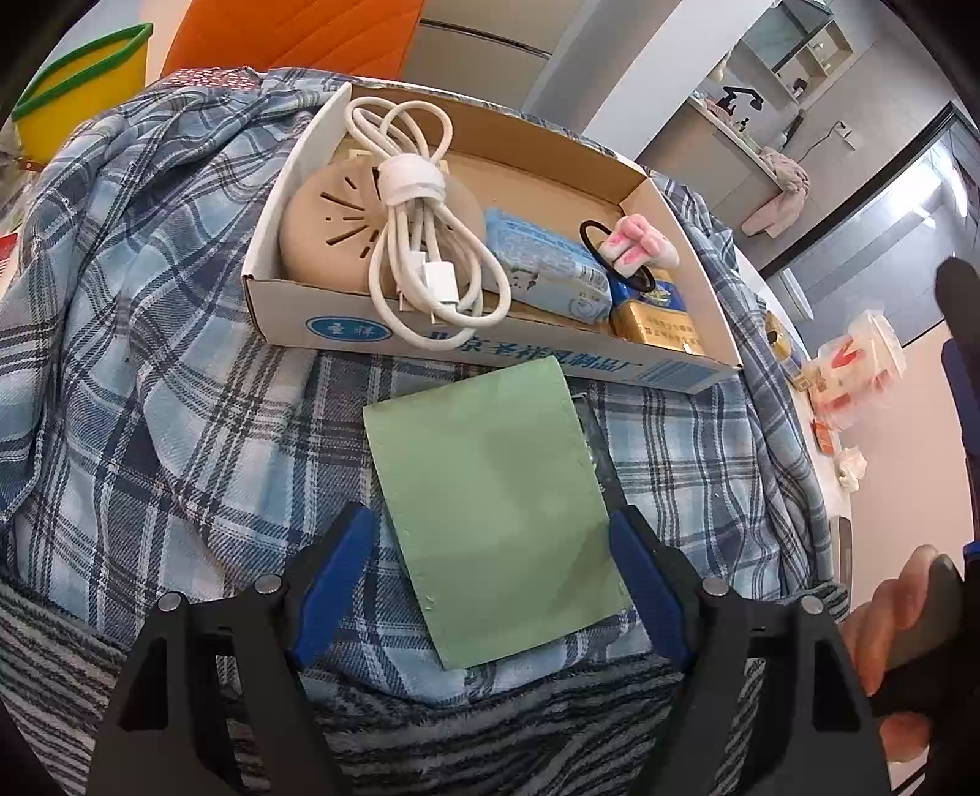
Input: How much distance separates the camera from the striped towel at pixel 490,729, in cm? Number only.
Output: 8.3
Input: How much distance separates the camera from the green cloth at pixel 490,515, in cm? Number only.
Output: 11.5
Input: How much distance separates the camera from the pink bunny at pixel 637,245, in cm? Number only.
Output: 19.1
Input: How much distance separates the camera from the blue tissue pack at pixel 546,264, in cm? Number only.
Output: 16.6
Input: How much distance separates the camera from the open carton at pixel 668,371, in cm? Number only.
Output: 17.7
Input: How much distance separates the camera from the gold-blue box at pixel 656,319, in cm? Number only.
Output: 19.2
